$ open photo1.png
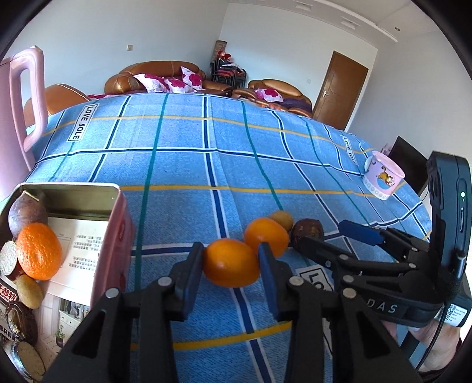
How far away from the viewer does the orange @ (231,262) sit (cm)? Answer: Roughly 10.4 cm
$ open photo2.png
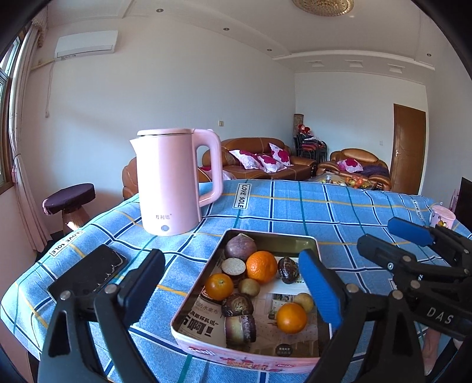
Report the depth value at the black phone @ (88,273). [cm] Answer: Roughly 20.7 cm
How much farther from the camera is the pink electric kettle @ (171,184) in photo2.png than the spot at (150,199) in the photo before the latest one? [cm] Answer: 15.8 cm
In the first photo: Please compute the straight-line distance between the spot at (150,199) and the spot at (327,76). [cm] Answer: Roughly 435.4 cm
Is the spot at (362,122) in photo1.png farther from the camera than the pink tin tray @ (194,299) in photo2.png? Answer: Yes
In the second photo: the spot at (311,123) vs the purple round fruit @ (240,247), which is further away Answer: The spot at (311,123)
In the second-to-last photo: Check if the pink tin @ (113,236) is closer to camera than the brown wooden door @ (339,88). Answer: Yes
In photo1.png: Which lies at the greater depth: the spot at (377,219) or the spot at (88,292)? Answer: The spot at (377,219)
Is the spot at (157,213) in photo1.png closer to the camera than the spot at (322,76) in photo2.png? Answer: Yes
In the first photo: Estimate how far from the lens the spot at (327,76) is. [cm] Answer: Roughly 277.8 cm
